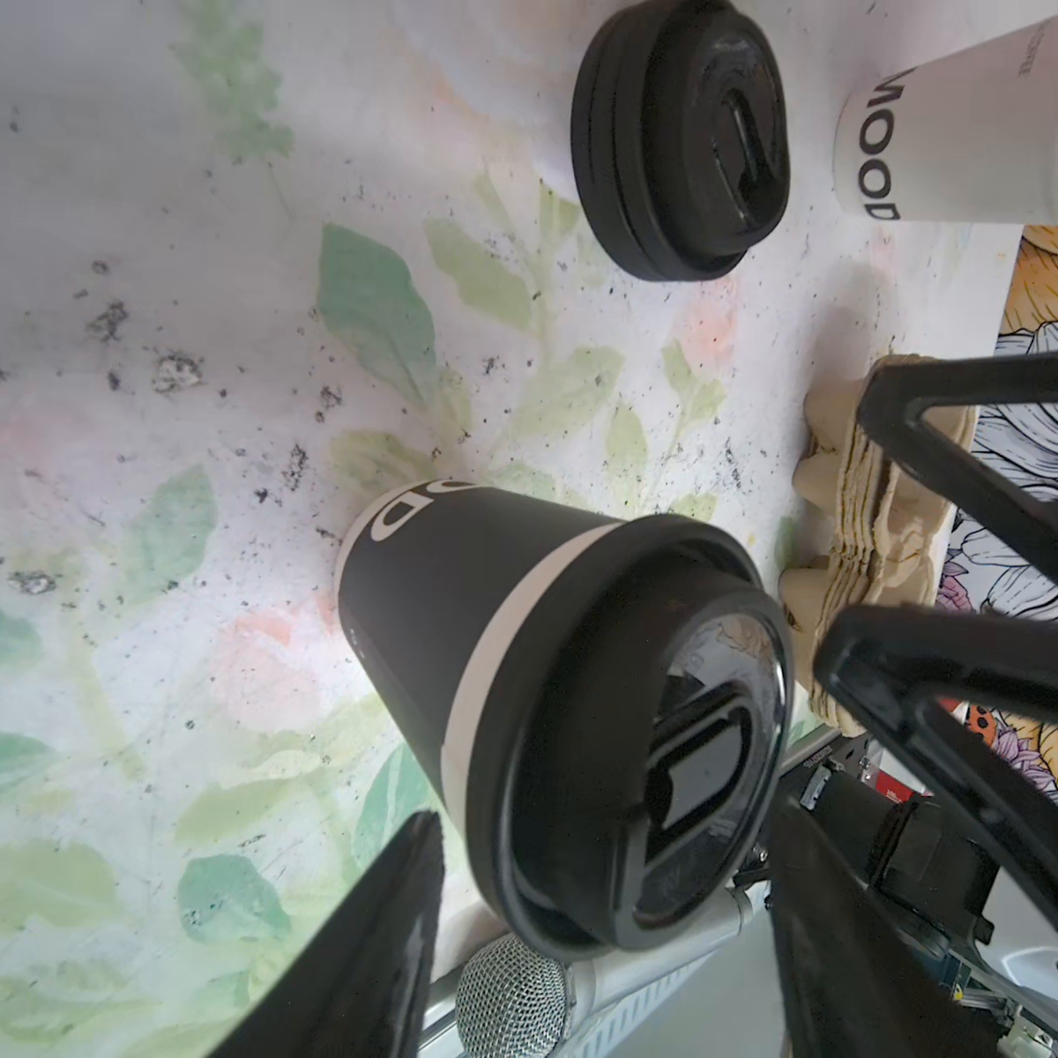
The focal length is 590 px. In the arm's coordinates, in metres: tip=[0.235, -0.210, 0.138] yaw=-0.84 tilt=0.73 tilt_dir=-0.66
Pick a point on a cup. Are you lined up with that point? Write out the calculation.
Cup: pixel (569, 644)
Where the gripper would land, going straight down: (609, 845)
Offset right in the picture ≈ 0.007 m (as if seen from straight overhead; perspective puts the point's pixel left of the landing spot)
Offset up in the picture ≈ 0.023 m
Picture right, in the arm's axes = (cos(yaw), sin(yaw)) = (cos(-0.84), sin(-0.84)) = (0.667, -0.745)
Picture up, in the arm's axes = (-sin(yaw), cos(yaw)) = (0.745, 0.667)
Move = offset right × picture right + offset up × picture up = 0.007 × (0.667, -0.745) + 0.023 × (0.745, 0.667) = (0.022, 0.010) m
Target = tip + move = (0.235, -0.210) + (0.022, 0.010) = (0.257, -0.200) m
Length of the move = √(0.022² + 0.010²) = 0.024 m
Lined up (within 0.02 m)? 0.024 ≥ 0.02, so no
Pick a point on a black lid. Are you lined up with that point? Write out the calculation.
Black lid: pixel (680, 130)
Where the gripper would land, going straight down: (609, 845)
Offset right in the picture ≈ 0.114 m
Offset up in the picture ≈ 0.123 m
Picture right, in the arm's axes = (cos(yaw), sin(yaw)) = (cos(-0.84), sin(-0.84)) = (0.667, -0.745)
Picture up, in the arm's axes = (-sin(yaw), cos(yaw)) = (0.745, 0.667)
Move = offset right × picture right + offset up × picture up = 0.114 × (0.667, -0.745) + 0.123 × (0.745, 0.667) = (0.168, -0.003) m
Target = tip + move = (0.235, -0.210) + (0.168, -0.003) = (0.403, -0.213) m
Length of the move = √(0.168² + (-0.003)²) = 0.168 m
Lined up (within 0.02 m)? 0.168 ≥ 0.02, so no
